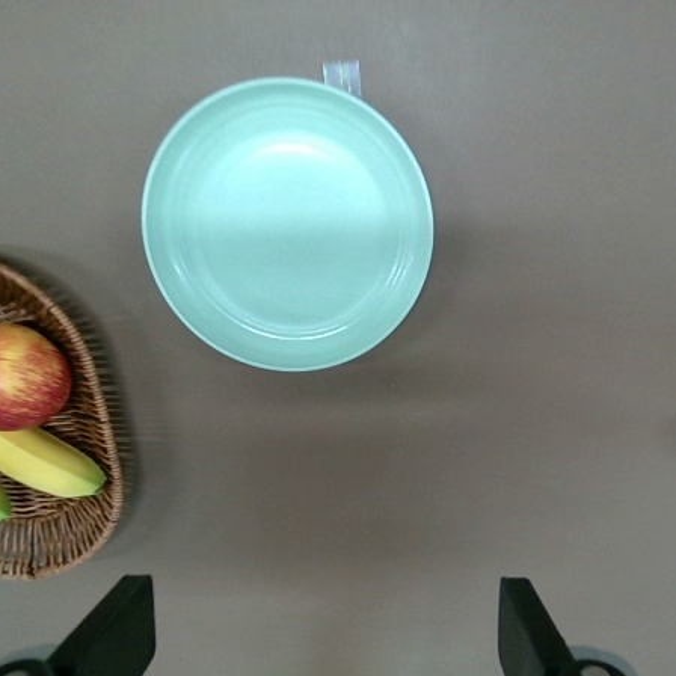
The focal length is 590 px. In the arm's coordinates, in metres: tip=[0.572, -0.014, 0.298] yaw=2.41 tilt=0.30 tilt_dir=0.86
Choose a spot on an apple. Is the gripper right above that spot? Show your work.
Apple: at (8, 377)
Where the gripper would land: (346, 302)
Gap right in the picture ≈ -0.225 m
Gap up in the picture ≈ -0.029 m
Picture right, in the arm's axes = (cos(yaw), sin(yaw)) = (cos(2.41), sin(2.41)) = (-0.744, 0.668)
Picture up, in the arm's axes = (-sin(yaw), cos(yaw)) = (-0.668, -0.744)
Move = gap right * picture right + gap up * picture up = -0.225 * (-0.744, 0.668) + (-0.029) * (-0.668, -0.744) = (0.187, -0.129) m
Target = tip + move = (0.572, -0.014) + (0.187, -0.129) = (0.759, -0.143) m
Distance to move = sqrt(0.187^2 + (-0.129)^2) = 0.227 m
Lined up (within 0.02 m)? 0.227 >= 0.02, so no
